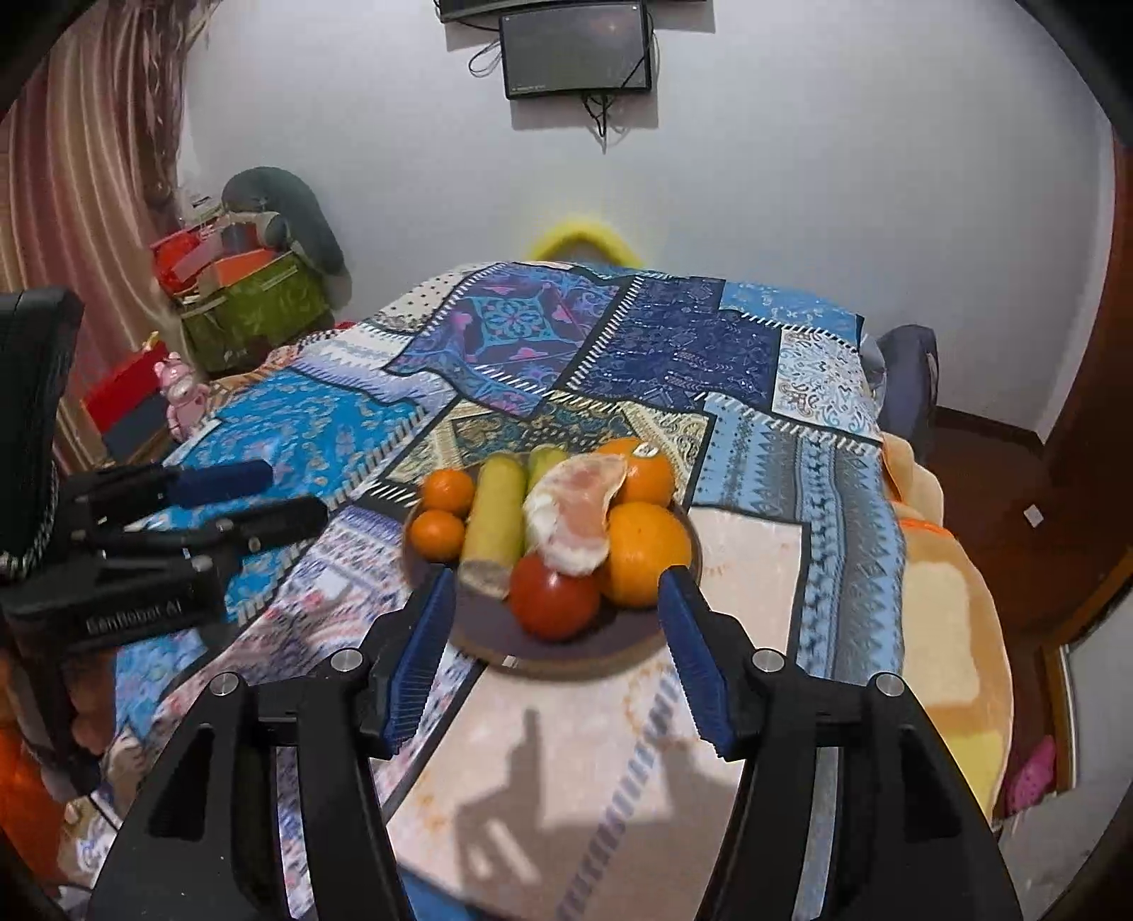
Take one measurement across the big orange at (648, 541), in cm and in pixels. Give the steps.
Real span ≈ 5.9 cm
Opposite edges: (636, 607), (656, 505)
Span in the image = √((656 - 636)² + (607 - 505)²) = 104 px
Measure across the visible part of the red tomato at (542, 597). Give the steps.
Real span ≈ 4.6 cm
Opposite edges: (509, 585), (593, 617)
Span in the image = √((593 - 509)² + (617 - 585)²) = 90 px
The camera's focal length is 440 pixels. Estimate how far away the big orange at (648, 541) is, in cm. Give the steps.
Distance = focal length · real span / span in the image = 440 · 5.9 / 104 = 25.0 cm
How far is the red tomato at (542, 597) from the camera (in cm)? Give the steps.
Distance = focal length · real span / span in the image = 440 · 4.6 / 90 = 22.5 cm
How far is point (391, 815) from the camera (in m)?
0.161
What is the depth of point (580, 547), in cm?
19.8
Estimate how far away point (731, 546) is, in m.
0.279
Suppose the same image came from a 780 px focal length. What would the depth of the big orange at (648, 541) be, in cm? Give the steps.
Distance = focal length · real span / span in the image = 780 · 5.9 / 104 = 44.2 cm
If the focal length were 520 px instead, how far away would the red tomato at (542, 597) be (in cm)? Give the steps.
Distance = focal length · real span / span in the image = 520 · 4.6 / 90 = 26.6 cm
